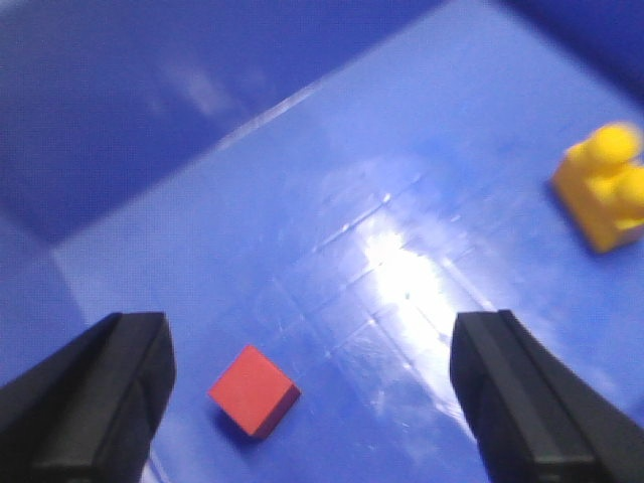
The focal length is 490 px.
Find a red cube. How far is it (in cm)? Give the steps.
Location: (254, 391)
Edges: (233, 419), (277, 366)
Size in pixels = sqrt((277 - 233)**2 + (419 - 366)**2) = 69 px
Actual size ~ 3.4 cm
Distance = focal length * actual size / size in pixels = 490 * 3.4 / 69 = 24.1 cm
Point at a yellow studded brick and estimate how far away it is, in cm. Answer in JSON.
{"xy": [604, 185], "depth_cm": 29.1}
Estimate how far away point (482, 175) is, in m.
0.348
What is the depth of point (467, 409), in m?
0.101
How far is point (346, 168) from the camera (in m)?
0.368
